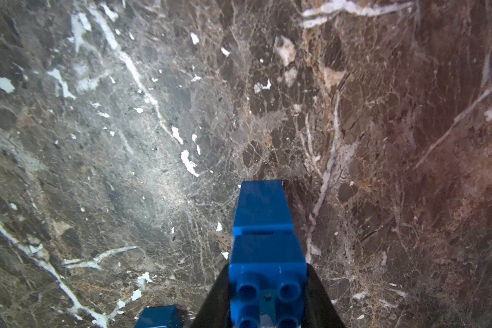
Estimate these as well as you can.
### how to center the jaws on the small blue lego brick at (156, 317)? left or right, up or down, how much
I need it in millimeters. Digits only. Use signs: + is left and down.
(105, 115)

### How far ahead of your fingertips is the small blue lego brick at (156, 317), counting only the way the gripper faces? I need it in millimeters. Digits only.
37

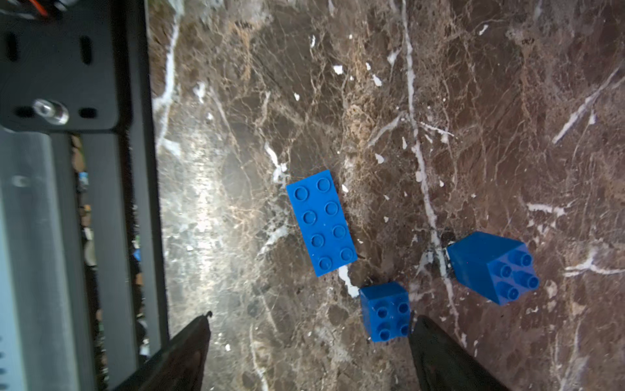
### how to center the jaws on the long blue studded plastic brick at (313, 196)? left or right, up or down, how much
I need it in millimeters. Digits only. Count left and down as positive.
(-2, -24)

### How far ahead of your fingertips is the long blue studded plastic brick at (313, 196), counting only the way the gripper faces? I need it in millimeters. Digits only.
70

